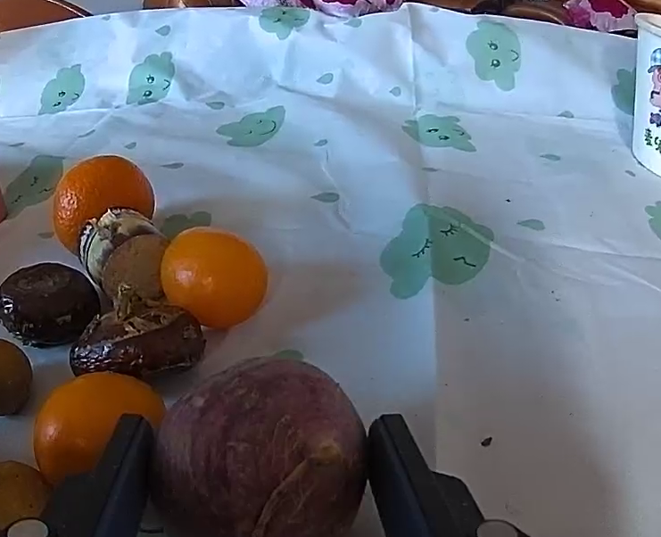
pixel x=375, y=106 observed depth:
39.1cm.
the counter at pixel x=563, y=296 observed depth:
20.6cm.
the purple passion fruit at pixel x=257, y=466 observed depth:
9.3cm.
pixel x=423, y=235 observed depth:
22.6cm.
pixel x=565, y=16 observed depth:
297.1cm.
